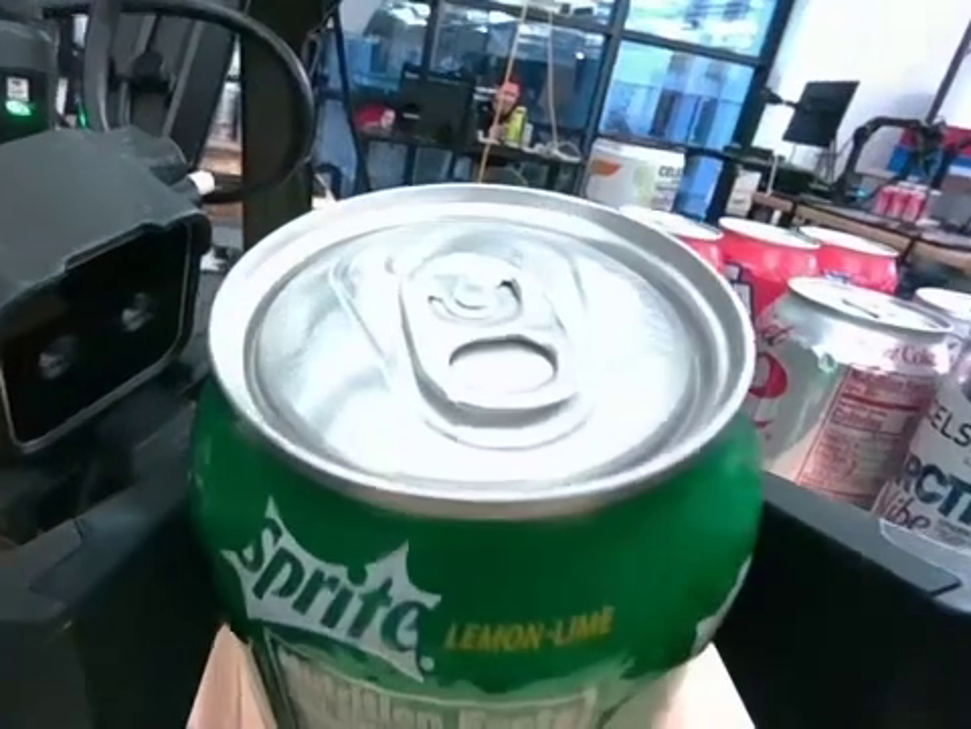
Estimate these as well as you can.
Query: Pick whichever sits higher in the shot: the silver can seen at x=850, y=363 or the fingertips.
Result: The silver can seen at x=850, y=363
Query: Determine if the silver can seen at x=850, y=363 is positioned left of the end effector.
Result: No
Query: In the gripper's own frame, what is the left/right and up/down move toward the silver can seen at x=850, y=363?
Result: 143 mm right and 25 mm down
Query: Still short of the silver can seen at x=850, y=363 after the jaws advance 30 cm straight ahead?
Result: No
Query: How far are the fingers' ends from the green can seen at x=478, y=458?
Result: 46 mm
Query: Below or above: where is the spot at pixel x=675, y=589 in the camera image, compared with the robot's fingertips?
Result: Below
